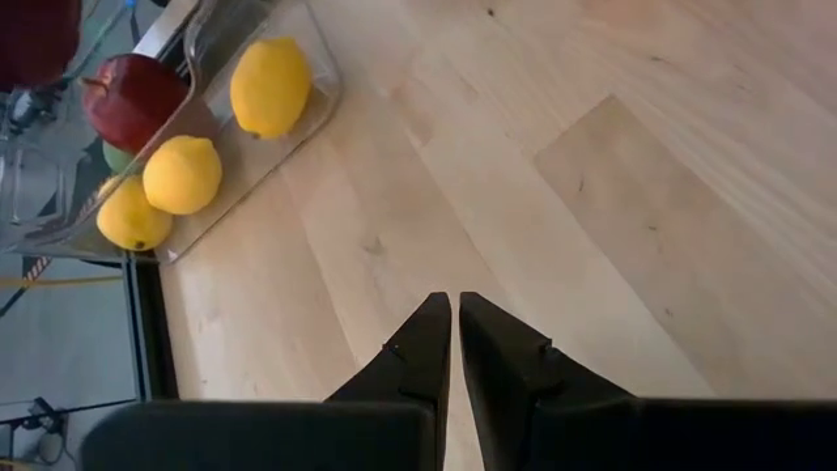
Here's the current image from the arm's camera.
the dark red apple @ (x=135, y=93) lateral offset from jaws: 0.214 m left
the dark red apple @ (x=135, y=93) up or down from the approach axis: up
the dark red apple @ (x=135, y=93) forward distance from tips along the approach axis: 0.217 m
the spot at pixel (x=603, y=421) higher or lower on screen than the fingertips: lower
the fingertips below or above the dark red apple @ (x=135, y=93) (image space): below
